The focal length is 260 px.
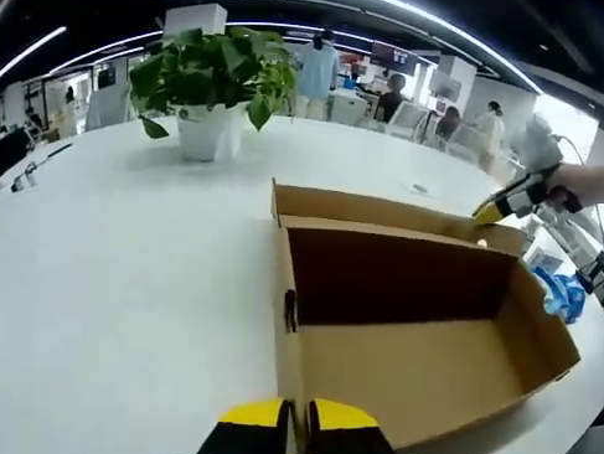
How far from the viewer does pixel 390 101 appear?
230.1 centimetres

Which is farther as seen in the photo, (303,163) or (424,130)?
(424,130)

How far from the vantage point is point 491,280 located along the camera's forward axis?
0.813 feet

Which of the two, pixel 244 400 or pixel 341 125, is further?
pixel 341 125

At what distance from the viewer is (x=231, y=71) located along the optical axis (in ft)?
1.156

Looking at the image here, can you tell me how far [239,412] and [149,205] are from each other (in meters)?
0.376

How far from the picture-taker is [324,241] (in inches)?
7.69

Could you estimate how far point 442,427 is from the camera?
0.140 m

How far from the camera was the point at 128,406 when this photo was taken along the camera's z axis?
0.440 ft

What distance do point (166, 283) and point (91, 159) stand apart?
59.5 centimetres

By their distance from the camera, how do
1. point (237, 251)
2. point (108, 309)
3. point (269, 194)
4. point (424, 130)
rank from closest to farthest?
point (108, 309), point (237, 251), point (269, 194), point (424, 130)

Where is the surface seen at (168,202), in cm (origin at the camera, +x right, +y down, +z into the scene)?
(-20.9, -4.6, 37.4)

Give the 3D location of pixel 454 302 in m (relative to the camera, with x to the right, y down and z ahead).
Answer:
(0.173, 0.077, 0.250)

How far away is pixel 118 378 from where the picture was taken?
15.0cm

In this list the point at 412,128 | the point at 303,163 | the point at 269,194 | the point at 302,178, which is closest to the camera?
the point at 269,194

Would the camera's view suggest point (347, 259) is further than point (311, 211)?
No

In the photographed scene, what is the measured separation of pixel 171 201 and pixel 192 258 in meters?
0.148

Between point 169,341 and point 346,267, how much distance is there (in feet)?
0.549

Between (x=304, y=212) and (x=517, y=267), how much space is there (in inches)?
11.32

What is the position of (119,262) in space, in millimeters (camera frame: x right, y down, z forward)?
(-219, 32, 258)

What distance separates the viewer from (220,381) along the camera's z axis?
17.2 cm

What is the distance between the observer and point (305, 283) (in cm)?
21.0

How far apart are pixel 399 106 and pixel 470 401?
262.2 centimetres
